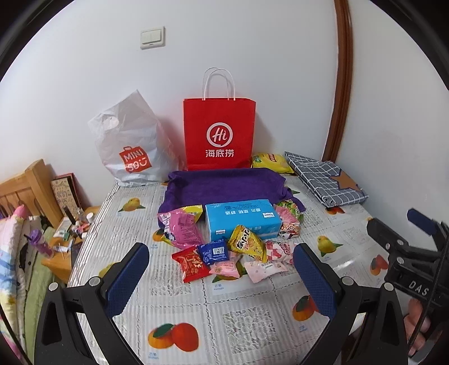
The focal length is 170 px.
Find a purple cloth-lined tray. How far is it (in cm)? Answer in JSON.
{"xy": [227, 188], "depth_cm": 54.8}
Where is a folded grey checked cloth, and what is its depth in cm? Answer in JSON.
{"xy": [325, 180], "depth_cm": 59.3}
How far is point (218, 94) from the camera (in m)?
0.548
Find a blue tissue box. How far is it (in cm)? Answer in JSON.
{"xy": [243, 220], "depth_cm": 34.9}
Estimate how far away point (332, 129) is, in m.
0.666
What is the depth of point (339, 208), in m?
0.473
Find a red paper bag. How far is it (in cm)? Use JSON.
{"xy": [219, 133], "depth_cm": 53.4}
